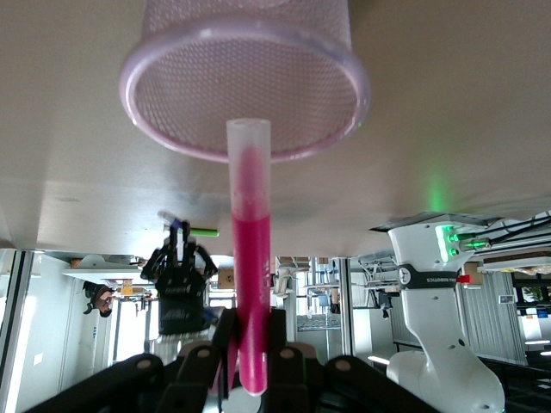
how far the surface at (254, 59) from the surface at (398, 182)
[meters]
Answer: 0.325 meters.
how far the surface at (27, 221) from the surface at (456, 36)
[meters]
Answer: 0.705 meters.
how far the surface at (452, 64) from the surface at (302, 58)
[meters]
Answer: 0.124 meters.
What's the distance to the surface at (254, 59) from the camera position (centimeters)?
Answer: 15.5 centimeters.
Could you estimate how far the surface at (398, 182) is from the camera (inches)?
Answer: 17.0 inches.
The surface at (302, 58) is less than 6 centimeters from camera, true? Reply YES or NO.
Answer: NO.
